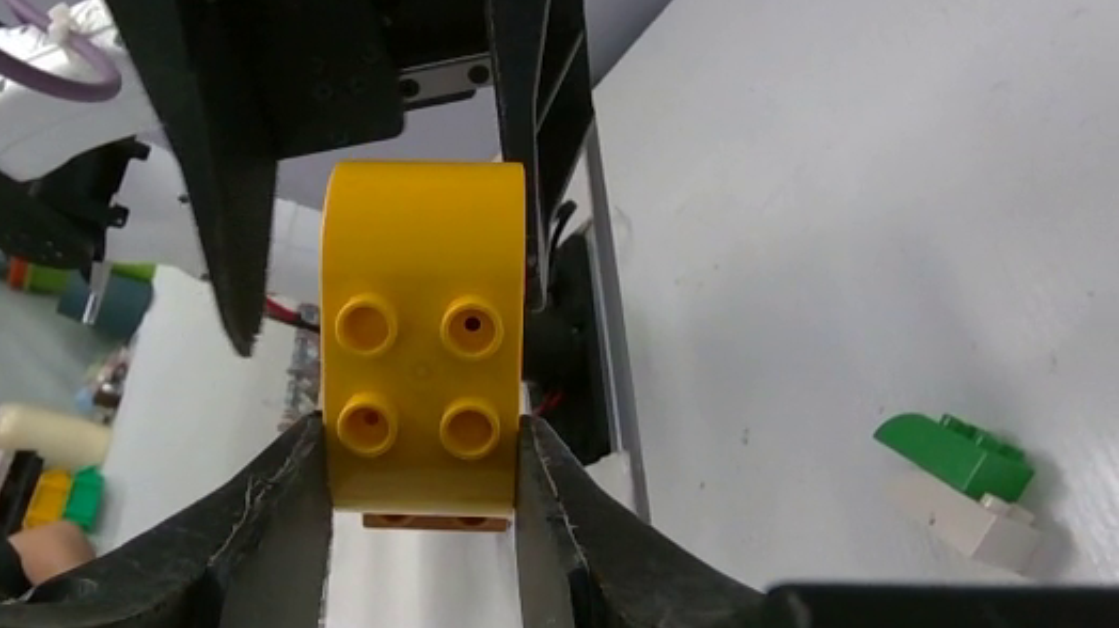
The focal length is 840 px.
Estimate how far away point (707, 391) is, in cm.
50.3
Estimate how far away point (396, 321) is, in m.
0.130
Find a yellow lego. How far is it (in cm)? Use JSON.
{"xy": [421, 263], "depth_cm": 13.0}
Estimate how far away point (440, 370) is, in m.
0.133
